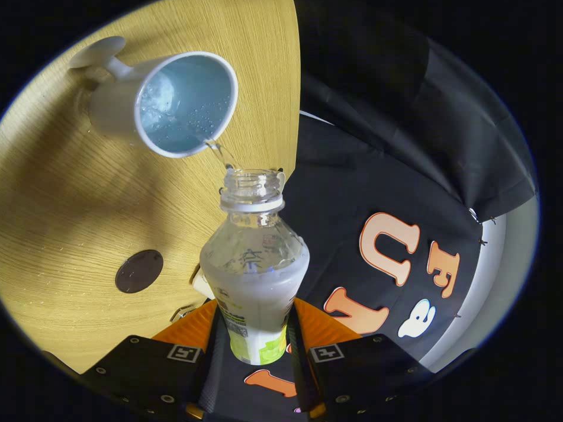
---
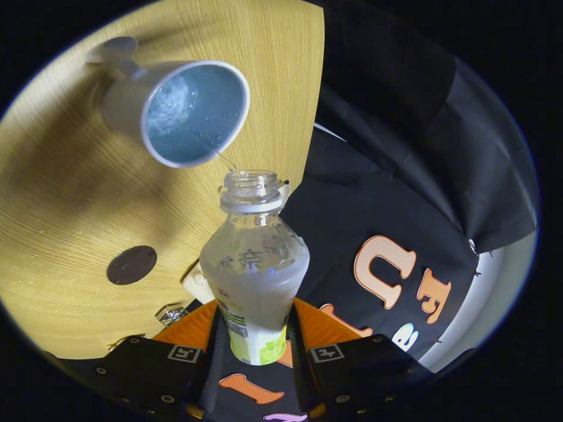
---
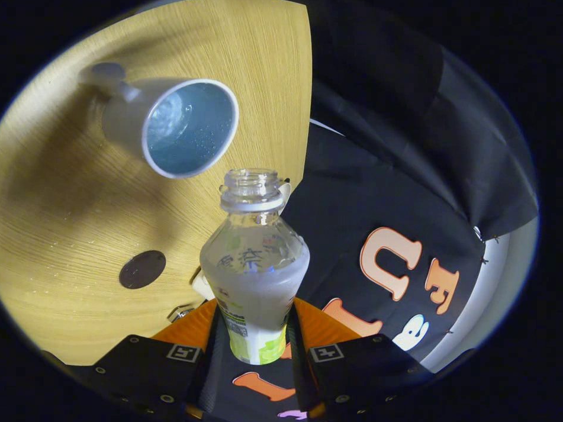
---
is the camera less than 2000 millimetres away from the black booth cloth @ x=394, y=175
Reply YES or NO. YES.
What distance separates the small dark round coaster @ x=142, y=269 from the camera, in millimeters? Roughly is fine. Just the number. 255
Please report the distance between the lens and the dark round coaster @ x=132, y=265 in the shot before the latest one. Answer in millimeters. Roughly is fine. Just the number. 239
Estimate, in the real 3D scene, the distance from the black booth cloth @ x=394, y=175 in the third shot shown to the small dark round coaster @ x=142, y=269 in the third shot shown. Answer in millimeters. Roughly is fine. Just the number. 1212
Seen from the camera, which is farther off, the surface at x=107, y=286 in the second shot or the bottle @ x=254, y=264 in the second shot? surface at x=107, y=286 in the second shot
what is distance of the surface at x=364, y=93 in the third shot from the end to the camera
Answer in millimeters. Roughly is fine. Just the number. 746
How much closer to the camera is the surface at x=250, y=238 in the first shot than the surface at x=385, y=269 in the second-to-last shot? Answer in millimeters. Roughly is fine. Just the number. 646
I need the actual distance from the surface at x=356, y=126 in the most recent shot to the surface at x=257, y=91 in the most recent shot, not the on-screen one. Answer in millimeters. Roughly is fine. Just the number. 849
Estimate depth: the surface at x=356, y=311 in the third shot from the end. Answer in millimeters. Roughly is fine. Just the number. 610
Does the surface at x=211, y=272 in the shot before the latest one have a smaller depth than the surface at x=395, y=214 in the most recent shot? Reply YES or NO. YES.
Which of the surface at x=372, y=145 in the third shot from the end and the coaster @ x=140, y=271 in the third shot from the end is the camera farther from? surface at x=372, y=145 in the third shot from the end
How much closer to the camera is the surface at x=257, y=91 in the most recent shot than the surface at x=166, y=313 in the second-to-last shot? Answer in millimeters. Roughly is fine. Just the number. 184
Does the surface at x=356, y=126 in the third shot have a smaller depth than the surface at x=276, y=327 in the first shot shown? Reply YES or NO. NO.
